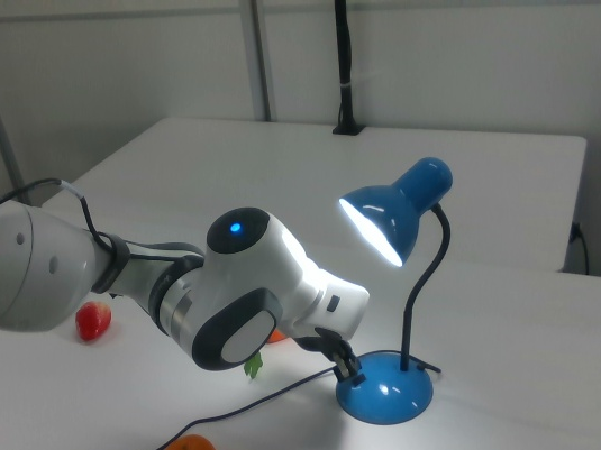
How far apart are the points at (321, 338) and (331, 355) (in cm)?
4.6
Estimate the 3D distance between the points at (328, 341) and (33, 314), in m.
0.40
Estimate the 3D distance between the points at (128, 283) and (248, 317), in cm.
14.7
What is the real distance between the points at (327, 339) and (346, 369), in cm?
5.8
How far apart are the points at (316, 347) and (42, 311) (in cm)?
39.0
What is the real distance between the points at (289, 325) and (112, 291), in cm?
20.7
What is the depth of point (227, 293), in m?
0.71
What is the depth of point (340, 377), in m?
0.88
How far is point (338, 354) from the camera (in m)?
0.87
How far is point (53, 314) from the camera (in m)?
0.57
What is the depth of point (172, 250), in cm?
79.6
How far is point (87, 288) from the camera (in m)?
0.59
